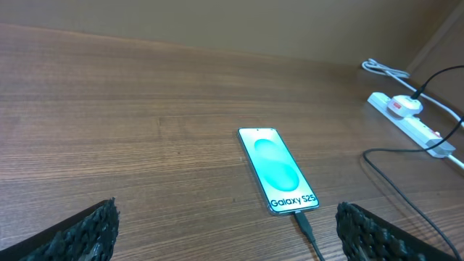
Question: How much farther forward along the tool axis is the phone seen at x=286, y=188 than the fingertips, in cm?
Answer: 16.7

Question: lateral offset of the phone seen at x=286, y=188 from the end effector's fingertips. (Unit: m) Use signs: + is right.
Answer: +0.069

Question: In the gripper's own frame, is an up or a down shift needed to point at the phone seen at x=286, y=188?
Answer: down

